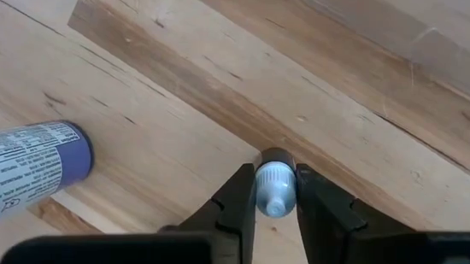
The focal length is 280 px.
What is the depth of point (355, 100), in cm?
12.6
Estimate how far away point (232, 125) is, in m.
0.14
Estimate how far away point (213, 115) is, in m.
0.14
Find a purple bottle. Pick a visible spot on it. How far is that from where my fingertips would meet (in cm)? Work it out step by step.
Where the fingertips would meet: at (277, 174), depth: about 10.9 cm
Purple bottle: at (24, 169), depth: about 10.7 cm
Forward = object depth - fingertip depth = 10.7 - 10.9 = -0.2 cm
Right of the fingertips: about -9.8 cm
Down from the fingertips: about -0.2 cm
Total distance = sqrt(forward^2 + right^2 + down^2) = sqrt((-0.2)^2 + (-9.8)^2 + (-0.2)^2) = 9.8 cm
